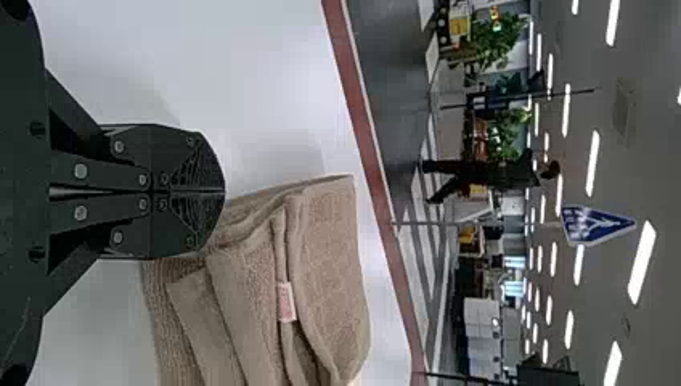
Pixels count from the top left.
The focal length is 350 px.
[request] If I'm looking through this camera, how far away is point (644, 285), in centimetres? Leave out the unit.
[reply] 428.2
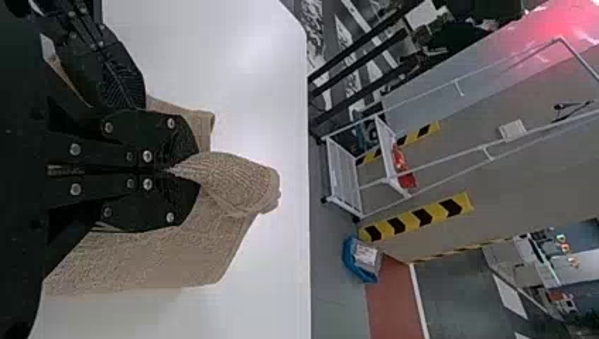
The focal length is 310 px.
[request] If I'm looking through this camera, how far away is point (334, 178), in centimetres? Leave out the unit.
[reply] 220.0
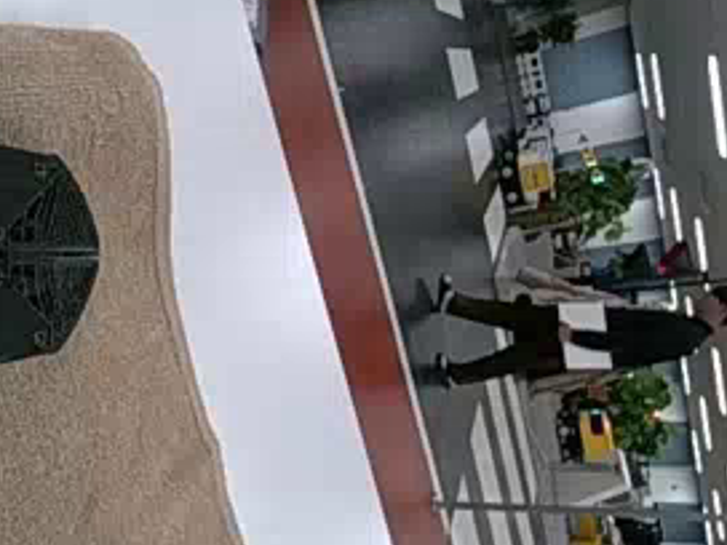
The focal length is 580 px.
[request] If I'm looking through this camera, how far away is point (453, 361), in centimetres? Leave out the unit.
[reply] 436.5
